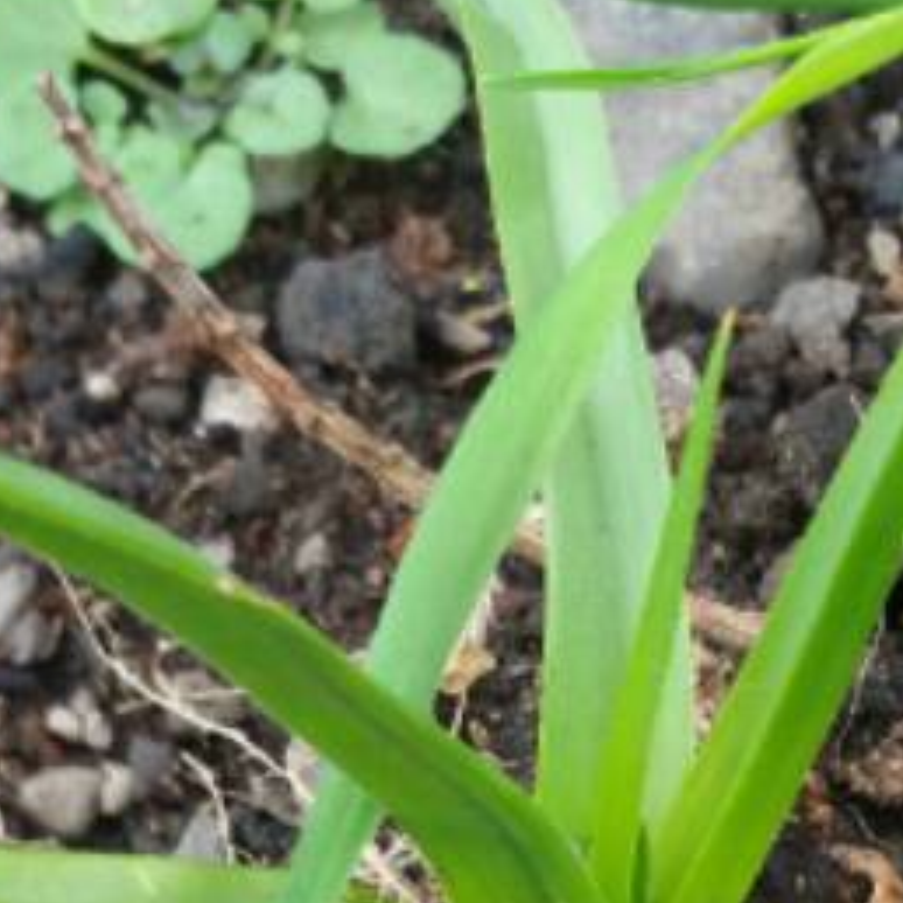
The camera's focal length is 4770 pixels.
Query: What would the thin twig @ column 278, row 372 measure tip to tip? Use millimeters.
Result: About 66mm
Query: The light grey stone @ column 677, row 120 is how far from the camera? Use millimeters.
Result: About 406mm
